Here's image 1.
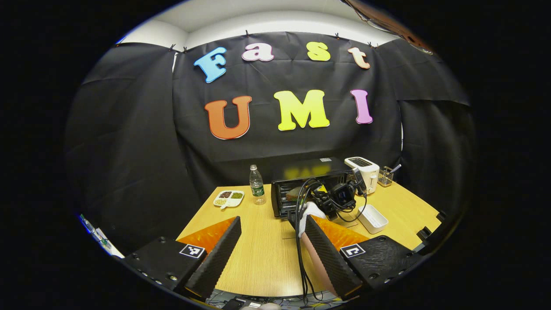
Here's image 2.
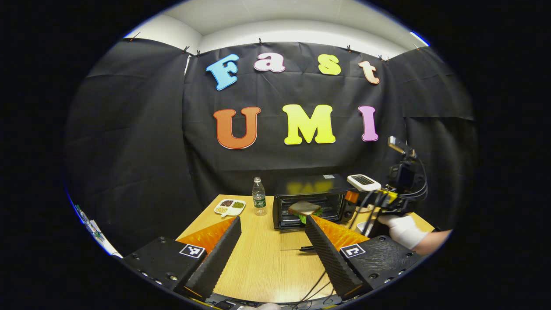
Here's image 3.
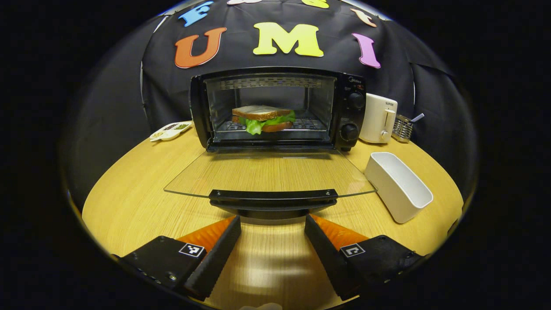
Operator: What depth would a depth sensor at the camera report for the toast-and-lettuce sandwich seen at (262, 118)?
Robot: 24.1 centimeters
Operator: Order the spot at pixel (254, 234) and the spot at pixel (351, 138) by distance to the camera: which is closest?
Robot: the spot at pixel (254, 234)
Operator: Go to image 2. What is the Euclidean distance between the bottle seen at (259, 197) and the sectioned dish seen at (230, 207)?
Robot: 18.6 centimeters
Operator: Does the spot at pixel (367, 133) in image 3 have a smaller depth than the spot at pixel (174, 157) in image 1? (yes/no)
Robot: yes
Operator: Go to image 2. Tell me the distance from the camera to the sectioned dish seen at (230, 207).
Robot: 64.7 centimeters
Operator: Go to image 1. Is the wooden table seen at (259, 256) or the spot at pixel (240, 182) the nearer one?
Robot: the wooden table seen at (259, 256)
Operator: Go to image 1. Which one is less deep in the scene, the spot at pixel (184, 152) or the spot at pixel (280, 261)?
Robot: the spot at pixel (280, 261)
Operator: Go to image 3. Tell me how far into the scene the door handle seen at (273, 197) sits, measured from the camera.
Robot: 12.7 centimeters
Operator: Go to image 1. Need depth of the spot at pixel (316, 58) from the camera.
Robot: 74.1 centimeters
